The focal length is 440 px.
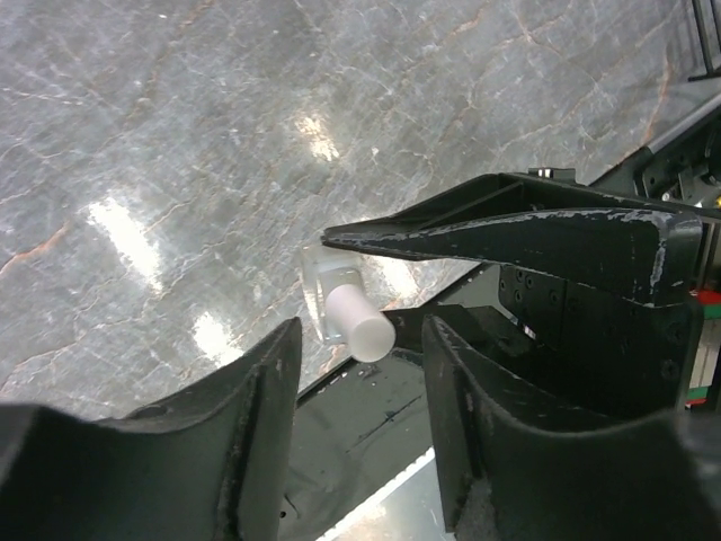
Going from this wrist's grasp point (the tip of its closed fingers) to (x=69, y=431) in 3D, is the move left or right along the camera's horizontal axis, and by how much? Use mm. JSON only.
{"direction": "left", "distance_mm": 25}

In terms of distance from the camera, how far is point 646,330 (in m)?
0.117

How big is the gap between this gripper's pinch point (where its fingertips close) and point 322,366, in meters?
0.196

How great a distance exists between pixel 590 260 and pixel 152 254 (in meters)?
0.250

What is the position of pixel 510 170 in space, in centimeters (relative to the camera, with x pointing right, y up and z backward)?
(11.6, 8.1, -35.4)

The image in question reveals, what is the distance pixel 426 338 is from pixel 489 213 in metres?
0.053

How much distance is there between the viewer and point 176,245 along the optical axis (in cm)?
27.7

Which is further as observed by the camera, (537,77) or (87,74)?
(537,77)

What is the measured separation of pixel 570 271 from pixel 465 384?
0.050 metres

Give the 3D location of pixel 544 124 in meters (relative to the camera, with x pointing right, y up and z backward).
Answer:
(0.144, 0.119, -0.354)

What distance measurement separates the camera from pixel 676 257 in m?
0.099

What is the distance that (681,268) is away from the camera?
100 millimetres

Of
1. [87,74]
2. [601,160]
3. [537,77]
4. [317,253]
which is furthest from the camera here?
[601,160]

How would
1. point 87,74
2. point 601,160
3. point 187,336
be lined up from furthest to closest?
point 601,160, point 187,336, point 87,74

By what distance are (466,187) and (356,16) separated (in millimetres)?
172

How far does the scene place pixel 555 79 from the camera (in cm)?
34.8

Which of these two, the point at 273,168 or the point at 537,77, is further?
the point at 537,77

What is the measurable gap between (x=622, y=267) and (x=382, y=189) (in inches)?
8.87

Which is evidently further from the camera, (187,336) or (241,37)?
(187,336)

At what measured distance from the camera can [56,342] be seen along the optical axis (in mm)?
266

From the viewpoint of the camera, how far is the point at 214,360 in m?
0.304

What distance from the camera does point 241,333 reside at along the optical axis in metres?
0.306

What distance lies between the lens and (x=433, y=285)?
0.353 metres

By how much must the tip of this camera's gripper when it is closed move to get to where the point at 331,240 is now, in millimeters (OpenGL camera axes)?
(-12, 31, -19)

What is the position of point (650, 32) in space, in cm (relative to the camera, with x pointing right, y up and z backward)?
(24.0, 20.3, -37.0)

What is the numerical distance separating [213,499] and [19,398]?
28.0cm

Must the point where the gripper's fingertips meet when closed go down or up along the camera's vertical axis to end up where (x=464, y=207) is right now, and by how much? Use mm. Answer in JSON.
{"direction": "up", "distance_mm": 41}
